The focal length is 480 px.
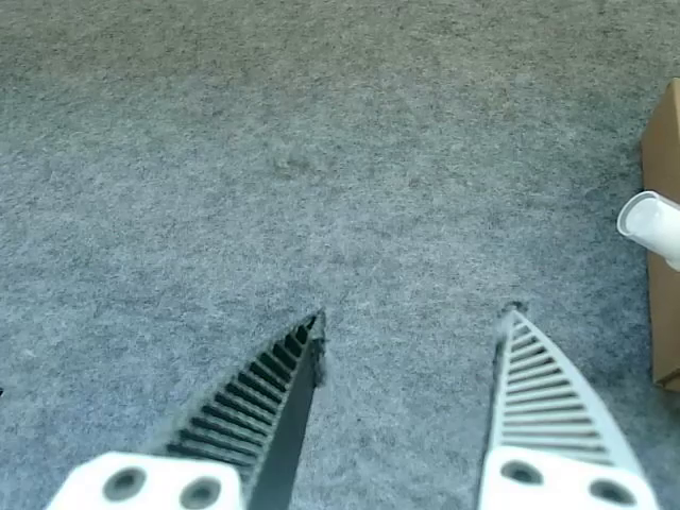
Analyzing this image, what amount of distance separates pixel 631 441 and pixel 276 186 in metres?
0.21

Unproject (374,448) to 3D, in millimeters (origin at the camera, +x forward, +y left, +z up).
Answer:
(198, -14, -80)

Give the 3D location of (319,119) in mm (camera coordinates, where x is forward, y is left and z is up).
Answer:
(300, 13, 84)

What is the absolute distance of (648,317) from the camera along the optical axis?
21.9 cm

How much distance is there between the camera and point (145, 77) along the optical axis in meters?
0.33

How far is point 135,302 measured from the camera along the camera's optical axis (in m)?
0.24

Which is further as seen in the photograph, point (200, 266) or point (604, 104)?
point (604, 104)

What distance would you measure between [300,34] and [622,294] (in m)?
0.27

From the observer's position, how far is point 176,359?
0.22m

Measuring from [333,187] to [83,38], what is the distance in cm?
24.4

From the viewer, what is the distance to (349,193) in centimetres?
26.8

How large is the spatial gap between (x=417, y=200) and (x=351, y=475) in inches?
5.59

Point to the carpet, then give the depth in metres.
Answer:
[267, 159], 0.286 metres

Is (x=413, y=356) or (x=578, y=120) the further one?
(x=578, y=120)

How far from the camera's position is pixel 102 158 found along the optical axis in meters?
0.29

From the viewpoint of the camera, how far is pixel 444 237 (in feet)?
0.82

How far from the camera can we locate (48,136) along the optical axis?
0.31 metres

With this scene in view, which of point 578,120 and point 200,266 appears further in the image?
point 578,120
